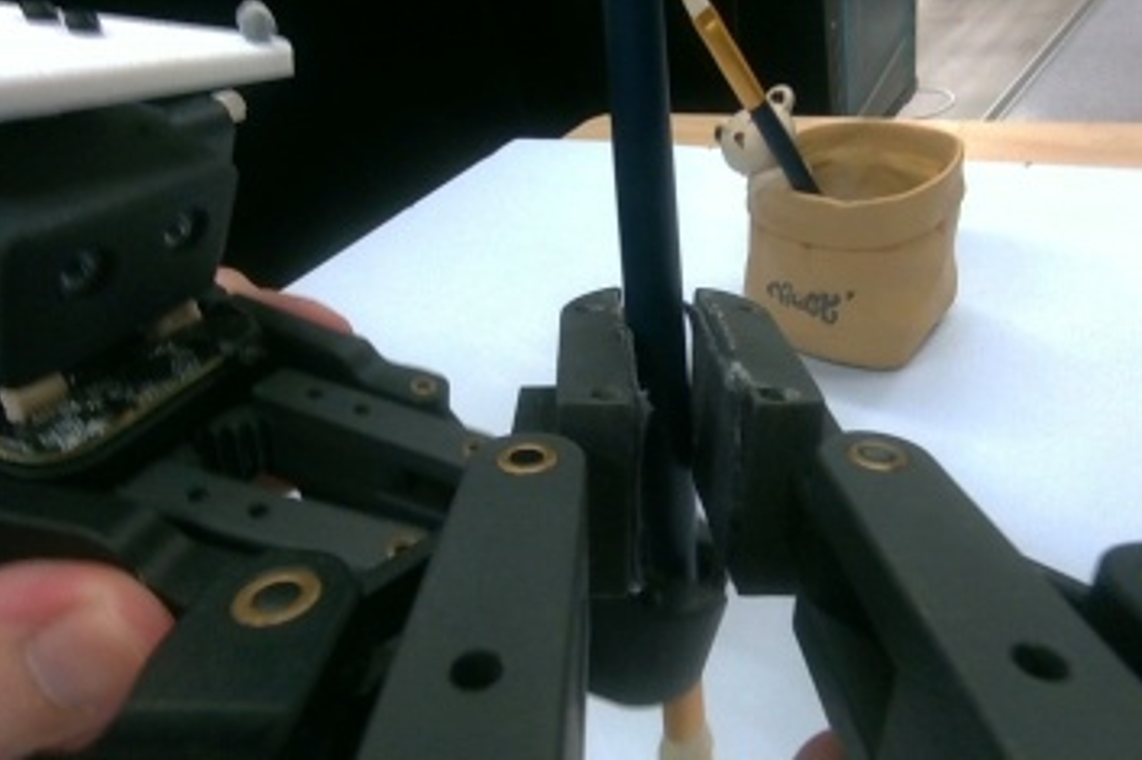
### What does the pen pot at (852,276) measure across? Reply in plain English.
In reality, the pen pot at (852,276) is 7.3 cm wide.

